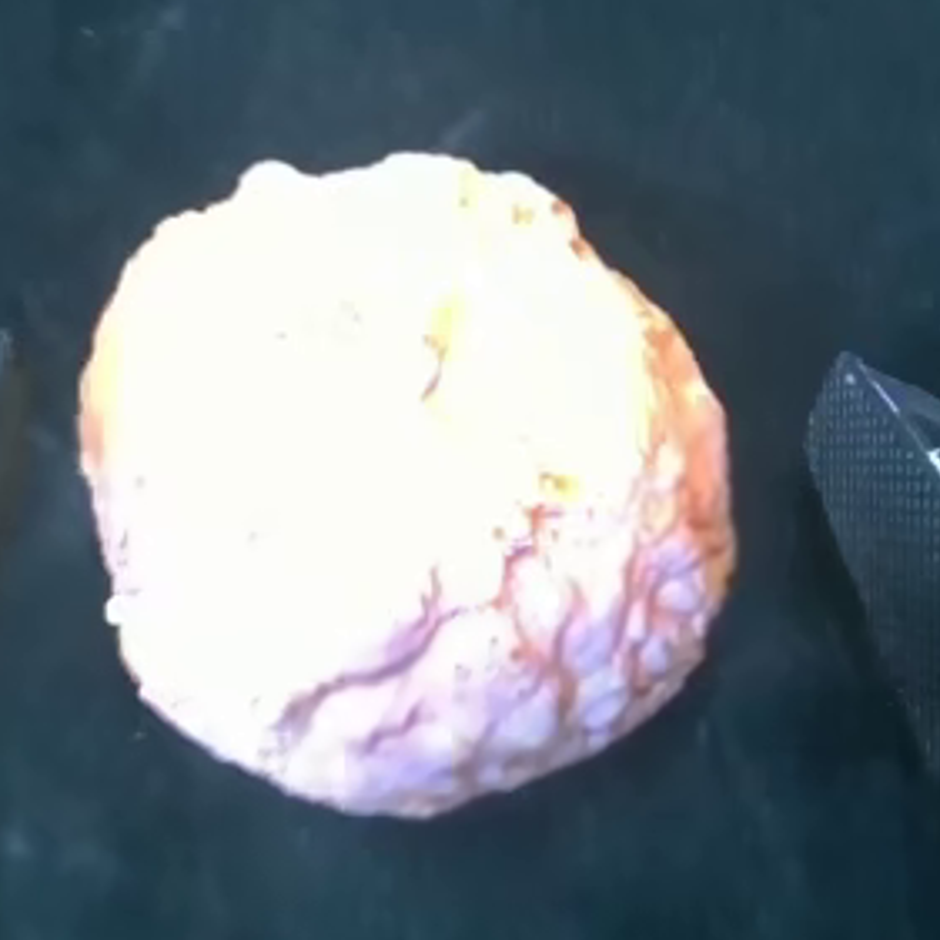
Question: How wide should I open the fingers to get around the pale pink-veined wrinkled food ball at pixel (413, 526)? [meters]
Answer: approx. 0.067m

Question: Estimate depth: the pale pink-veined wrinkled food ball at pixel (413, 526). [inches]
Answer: approx. 3.8in

